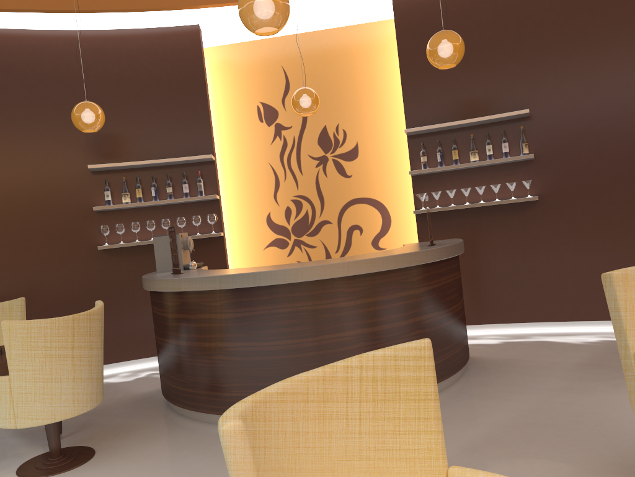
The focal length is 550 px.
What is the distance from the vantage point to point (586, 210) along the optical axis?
18.0ft

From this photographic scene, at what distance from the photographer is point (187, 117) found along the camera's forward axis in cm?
628

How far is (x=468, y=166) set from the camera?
5.68 metres

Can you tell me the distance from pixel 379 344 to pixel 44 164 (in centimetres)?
424

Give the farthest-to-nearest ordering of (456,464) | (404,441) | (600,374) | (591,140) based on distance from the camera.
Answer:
(591,140), (600,374), (456,464), (404,441)

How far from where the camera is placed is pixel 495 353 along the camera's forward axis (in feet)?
16.8

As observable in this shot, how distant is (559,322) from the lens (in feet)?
19.0

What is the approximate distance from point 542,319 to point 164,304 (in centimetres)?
385

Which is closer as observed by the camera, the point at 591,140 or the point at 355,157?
the point at 591,140

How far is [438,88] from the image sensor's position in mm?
5970

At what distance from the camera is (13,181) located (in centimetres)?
580

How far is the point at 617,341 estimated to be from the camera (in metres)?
2.50

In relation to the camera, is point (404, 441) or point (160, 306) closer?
point (404, 441)

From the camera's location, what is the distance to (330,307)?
149 inches

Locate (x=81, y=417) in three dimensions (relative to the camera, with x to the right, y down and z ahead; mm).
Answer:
(-1972, 1490, 4596)

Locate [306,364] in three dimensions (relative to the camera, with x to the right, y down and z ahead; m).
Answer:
(-0.07, 0.86, 3.78)

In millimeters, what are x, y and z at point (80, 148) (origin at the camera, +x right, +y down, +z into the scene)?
(-2607, -985, 6044)

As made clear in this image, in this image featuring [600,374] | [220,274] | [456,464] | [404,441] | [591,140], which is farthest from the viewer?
[591,140]

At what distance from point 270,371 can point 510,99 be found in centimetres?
384

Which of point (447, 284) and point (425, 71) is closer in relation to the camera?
point (447, 284)

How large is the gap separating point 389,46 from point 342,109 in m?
0.96

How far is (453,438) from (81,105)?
426 cm

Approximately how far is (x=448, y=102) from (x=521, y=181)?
1.14 m
